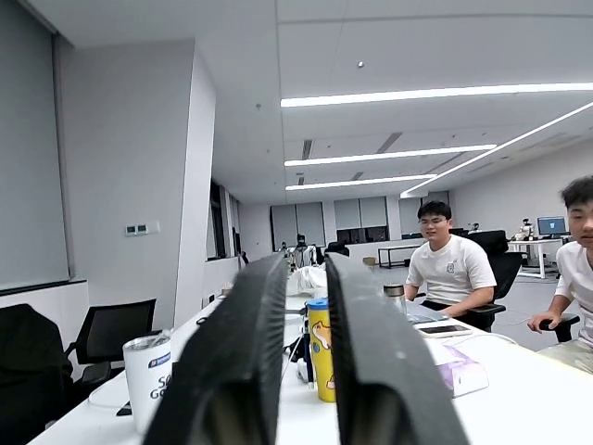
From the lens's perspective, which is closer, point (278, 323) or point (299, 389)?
point (278, 323)

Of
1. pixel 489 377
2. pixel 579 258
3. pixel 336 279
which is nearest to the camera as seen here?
pixel 336 279

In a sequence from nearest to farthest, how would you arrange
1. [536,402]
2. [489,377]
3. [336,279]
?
[336,279], [536,402], [489,377]

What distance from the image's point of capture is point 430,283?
5.838 feet

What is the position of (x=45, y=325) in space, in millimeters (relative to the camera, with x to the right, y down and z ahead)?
(-1292, 416, 1405)

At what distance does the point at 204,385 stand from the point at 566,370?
2.830 feet

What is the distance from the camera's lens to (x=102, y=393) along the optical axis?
2.393 feet

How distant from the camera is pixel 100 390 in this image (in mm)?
749

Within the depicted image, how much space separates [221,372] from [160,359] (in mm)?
605

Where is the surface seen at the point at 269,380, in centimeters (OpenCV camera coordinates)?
(-0.7, 3.0, 6.1)

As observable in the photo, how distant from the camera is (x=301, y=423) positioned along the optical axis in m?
0.533

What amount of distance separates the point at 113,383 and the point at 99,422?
217 millimetres

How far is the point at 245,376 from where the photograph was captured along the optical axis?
2.11 inches

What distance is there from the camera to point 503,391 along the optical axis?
0.570m

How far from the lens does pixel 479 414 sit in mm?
507

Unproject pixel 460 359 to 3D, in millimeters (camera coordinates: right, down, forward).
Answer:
(333, 247, 598)

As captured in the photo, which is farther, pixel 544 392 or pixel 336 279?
pixel 544 392

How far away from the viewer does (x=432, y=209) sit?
1.645 m

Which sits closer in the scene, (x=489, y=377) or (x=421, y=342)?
(x=421, y=342)

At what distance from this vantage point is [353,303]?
0.069m

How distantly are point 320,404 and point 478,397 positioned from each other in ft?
1.040

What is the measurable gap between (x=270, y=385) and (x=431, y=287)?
192.4cm

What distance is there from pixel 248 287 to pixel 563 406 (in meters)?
0.701
